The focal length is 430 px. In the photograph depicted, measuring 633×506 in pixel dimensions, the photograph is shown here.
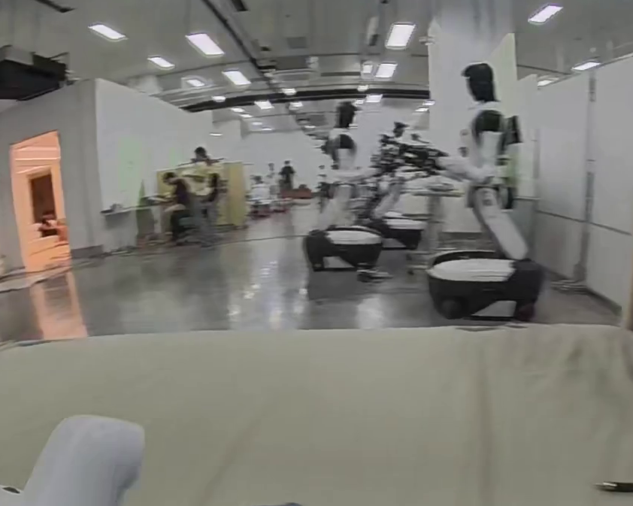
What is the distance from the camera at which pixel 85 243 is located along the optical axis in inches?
274.48

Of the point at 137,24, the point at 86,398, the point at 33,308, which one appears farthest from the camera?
the point at 137,24

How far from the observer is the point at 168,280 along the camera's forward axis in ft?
14.30

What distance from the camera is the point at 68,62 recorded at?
670.9cm

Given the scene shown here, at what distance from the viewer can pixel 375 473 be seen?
461 mm

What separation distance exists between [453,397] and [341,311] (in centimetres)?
214.3

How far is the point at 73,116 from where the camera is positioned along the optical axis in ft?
21.76

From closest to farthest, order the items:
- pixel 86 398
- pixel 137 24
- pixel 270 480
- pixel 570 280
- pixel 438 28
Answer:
pixel 270 480, pixel 86 398, pixel 570 280, pixel 438 28, pixel 137 24

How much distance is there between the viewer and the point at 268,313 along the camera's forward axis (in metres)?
2.85

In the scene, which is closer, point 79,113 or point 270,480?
point 270,480

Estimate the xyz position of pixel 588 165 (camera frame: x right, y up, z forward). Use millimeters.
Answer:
(2055, 803, 2903)

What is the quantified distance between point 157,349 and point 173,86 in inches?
324.43

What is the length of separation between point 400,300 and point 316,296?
64.6cm

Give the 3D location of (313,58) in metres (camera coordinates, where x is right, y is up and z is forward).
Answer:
(-0.115, 3.877, 8.091)

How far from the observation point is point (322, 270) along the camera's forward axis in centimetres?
404.3

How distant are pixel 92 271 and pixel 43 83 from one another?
11.897 ft

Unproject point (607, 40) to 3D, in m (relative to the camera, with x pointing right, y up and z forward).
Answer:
(6.422, 5.508, 7.947)

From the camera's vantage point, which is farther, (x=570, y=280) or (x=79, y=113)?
(x=79, y=113)

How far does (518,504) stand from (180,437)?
0.47 m

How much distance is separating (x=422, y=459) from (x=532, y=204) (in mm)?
4139

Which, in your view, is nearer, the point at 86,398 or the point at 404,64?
the point at 86,398

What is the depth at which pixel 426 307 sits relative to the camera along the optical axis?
108.91 inches

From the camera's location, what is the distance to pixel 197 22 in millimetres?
7675
